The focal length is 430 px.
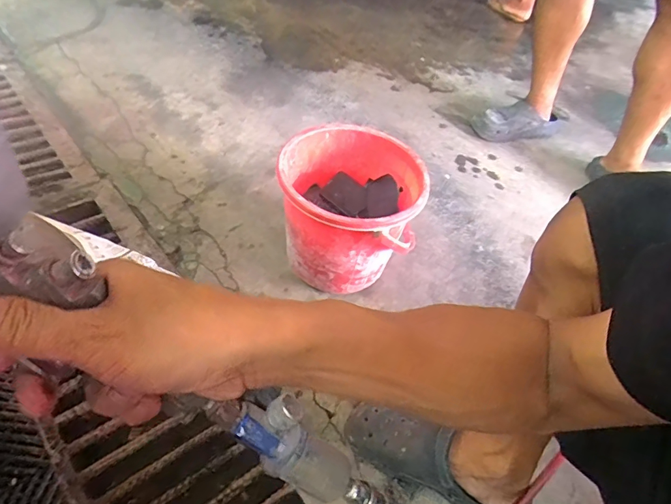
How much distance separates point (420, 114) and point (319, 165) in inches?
24.80

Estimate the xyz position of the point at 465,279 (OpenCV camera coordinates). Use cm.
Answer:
(26.5, 5.7, 87.8)

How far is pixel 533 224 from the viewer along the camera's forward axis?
103.8cm

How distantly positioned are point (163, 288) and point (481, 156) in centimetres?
113.6

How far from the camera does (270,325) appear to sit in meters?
0.216

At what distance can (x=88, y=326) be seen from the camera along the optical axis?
196 millimetres

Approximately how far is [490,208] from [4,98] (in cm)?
131.0

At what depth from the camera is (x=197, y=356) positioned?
20.4cm

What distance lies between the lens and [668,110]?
1084mm

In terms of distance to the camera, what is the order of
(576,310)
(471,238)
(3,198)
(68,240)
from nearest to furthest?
(3,198) → (576,310) → (68,240) → (471,238)

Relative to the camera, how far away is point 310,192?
825mm

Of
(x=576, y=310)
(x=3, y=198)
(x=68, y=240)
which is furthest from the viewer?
(x=68, y=240)

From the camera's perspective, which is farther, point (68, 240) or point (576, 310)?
point (68, 240)

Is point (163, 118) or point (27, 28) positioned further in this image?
point (27, 28)

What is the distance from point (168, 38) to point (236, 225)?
961 mm

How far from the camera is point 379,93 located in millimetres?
1386

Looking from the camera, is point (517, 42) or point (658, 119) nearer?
point (658, 119)

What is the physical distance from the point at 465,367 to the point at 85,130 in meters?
1.174

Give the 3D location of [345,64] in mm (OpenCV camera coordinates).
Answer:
(37, -670, 1536)

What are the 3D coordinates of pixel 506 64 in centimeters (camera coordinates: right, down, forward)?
(66.7, -73.2, 167.8)

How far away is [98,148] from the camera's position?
106.9cm

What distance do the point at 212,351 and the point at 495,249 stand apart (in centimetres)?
87.2

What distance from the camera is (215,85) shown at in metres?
1.275
